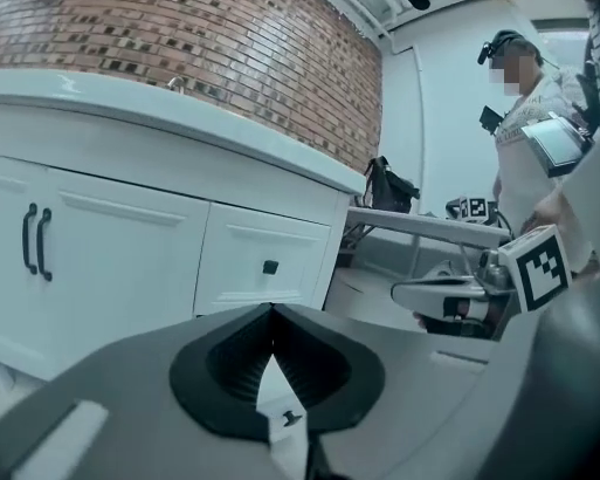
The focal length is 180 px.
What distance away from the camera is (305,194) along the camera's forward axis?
1.235 feet

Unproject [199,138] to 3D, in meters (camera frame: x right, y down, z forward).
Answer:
(-0.154, -0.158, 0.220)

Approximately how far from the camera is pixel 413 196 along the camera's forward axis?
81.4 centimetres

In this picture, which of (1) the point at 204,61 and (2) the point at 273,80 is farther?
(2) the point at 273,80

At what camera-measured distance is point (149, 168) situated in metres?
0.193

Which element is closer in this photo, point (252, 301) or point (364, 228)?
point (252, 301)

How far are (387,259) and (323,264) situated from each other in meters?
0.947

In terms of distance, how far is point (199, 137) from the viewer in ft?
0.708

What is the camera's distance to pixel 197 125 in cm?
19.0

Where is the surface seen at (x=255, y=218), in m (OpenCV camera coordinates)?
(-0.082, -0.040, 0.319)

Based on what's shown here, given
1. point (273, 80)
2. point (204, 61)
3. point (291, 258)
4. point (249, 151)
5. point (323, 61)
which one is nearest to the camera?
point (249, 151)

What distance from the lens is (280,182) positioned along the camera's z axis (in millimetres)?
333

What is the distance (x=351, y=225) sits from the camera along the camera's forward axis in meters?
0.967

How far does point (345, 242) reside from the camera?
1.143 m

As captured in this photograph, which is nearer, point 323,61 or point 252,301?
point 252,301

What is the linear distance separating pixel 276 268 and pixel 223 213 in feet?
0.498

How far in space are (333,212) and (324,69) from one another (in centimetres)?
108.0

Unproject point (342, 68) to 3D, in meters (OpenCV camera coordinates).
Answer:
(0.347, -1.183, 0.912)

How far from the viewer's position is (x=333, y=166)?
361mm

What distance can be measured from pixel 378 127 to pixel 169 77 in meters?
1.489

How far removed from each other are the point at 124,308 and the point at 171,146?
29.2cm

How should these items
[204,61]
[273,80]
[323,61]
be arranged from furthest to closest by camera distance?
[323,61], [273,80], [204,61]

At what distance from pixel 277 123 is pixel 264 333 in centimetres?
91.4
